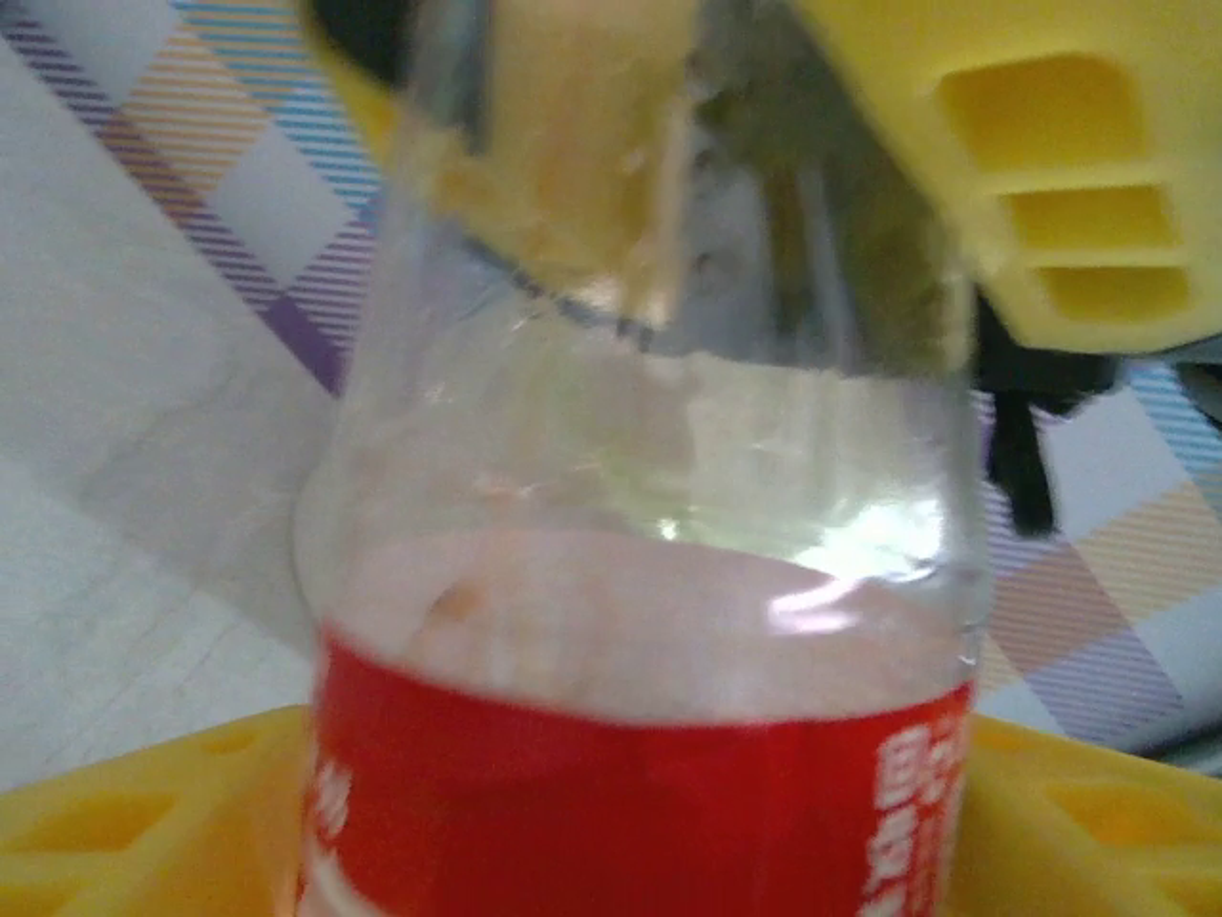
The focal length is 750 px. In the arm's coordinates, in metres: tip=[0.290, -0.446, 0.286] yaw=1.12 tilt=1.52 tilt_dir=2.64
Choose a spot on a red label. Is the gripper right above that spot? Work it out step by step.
Red label: at (461, 803)
Where the gripper would land: (606, 744)
Error right in the image ≈ -0.024 m
Error up in the image ≈ -0.024 m
Image right, in the arm's axes = (cos(yaw), sin(yaw)) = (cos(1.12), sin(1.12)) = (0.436, 0.900)
Image up, in the arm's axes = (-sin(yaw), cos(yaw)) = (-0.900, 0.436)
Move = error right · image right + error up · image up = -0.024 · (0.436, 0.900) + (-0.024) · (-0.900, 0.436) = (0.011, -0.032) m
Target = tip + move = (0.290, -0.446) + (0.011, -0.032) = (0.301, -0.478) m
Distance to move = √(0.011² + (-0.032)²) = 0.034 m
Lined up (within 0.02 m)? 0.034 ≥ 0.02, so no
